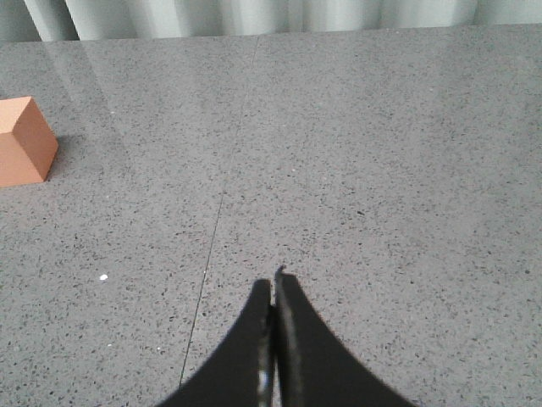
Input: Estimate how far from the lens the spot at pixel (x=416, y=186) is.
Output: 14.6 inches.
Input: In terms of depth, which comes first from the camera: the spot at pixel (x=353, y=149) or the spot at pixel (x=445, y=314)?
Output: The spot at pixel (x=445, y=314).
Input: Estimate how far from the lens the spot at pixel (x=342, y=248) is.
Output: 13.0 inches.
